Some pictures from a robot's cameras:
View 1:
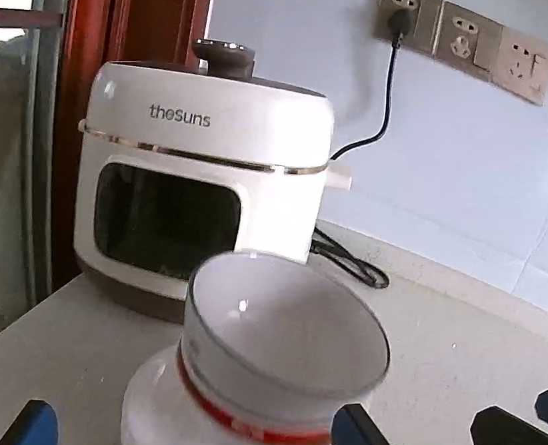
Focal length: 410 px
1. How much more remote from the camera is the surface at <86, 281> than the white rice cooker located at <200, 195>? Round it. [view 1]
Roughly 8 cm
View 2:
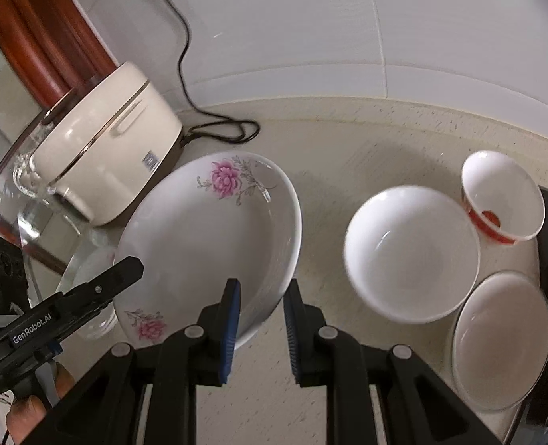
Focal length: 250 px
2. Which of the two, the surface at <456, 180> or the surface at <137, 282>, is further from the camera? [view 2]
The surface at <456, 180>
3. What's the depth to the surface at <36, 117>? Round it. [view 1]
Roughly 49 cm
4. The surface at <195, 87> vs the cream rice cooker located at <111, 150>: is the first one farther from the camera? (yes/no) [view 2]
Yes
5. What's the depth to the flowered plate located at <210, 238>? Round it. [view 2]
Roughly 17 cm
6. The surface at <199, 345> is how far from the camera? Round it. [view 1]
Roughly 17 cm
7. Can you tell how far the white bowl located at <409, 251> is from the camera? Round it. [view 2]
Roughly 21 cm
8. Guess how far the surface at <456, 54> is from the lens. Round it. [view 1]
Roughly 48 cm
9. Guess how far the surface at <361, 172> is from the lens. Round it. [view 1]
Roughly 59 cm
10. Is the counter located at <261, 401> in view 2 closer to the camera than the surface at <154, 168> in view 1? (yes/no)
Yes
